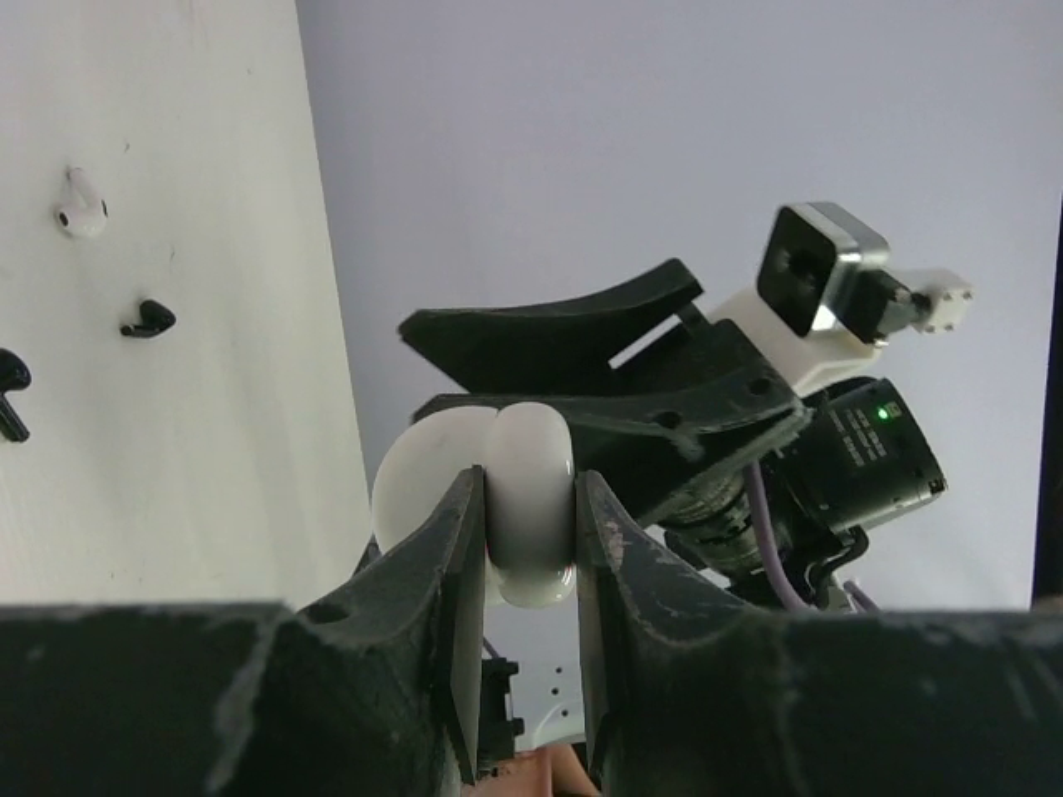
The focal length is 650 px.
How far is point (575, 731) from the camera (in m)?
0.520
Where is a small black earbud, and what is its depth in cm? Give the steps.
Position in the image: (156, 319)
Endpoints: (133, 337), (163, 308)
Apparent span = sqrt((163 - 133)**2 + (337 - 308)**2) = 42 px
Real span ~ 2.1 cm
Depth = focal length * real span / apparent span = 650 * 2.1 / 42 = 32.5 cm
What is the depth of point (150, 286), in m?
0.323
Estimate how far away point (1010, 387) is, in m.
0.852
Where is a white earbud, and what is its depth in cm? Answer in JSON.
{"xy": [83, 216], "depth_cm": 26.4}
